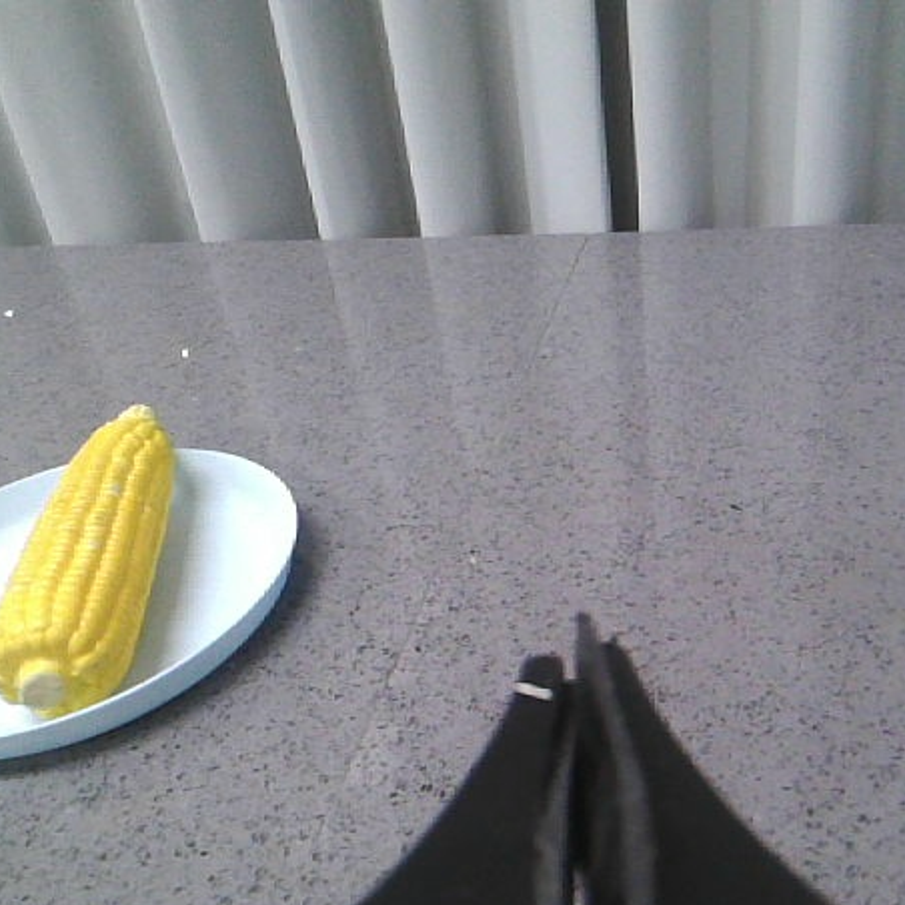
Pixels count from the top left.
width check, the corn vs 93 millimeters: is it wider
(yes/no)
no
Tell me the distance from the viewpoint to the plate. (Unit: millimetres) Leave out the unit.
440
Can you tell how far the corn is from the camera, in millimetres? Leave out the unit.
372
Determine the distance from the plate at [231, 543] to the corn at [87, 559]. (Unit: millimetres) Leave out the unit.
74
